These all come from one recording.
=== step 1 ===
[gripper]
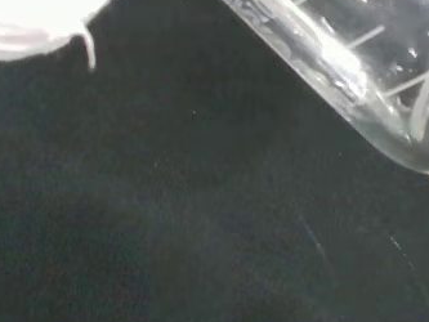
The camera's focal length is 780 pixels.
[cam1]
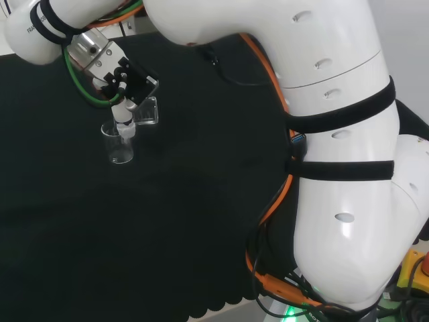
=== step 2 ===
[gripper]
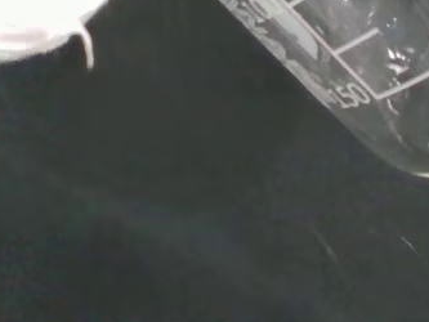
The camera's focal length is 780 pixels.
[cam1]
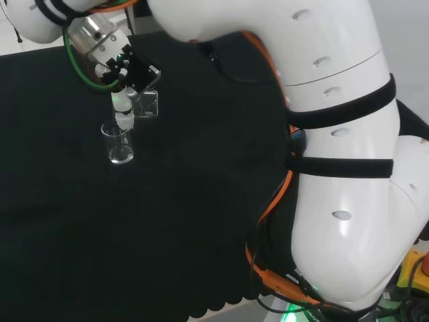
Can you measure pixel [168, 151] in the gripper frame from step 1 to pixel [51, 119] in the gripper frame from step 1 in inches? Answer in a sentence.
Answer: In the real scene, pixel [168, 151] in the gripper frame from step 1 and pixel [51, 119] in the gripper frame from step 1 are separated by 1.5 inches, point to point.
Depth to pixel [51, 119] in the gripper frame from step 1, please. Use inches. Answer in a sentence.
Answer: In camera coordinates, pixel [51, 119] in the gripper frame from step 1 has a depth of 9.6 inches.
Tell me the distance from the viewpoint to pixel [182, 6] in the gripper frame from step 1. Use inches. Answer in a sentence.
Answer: Pixel [182, 6] in the gripper frame from step 1 lies at roughly 10.7 inches from the camera.
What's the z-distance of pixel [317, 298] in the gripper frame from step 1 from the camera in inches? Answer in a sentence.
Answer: The range from the camera to pixel [317, 298] in the gripper frame from step 1 is 10.6 inches.
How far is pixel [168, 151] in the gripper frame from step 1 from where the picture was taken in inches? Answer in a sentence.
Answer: Seen from the camera, pixel [168, 151] in the gripper frame from step 1 lies at a depth of 10.1 inches.
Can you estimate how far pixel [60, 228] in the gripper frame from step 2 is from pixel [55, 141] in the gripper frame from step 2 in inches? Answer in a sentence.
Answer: Pixel [55, 141] in the gripper frame from step 2 and pixel [60, 228] in the gripper frame from step 2 are 1.1 inches apart.
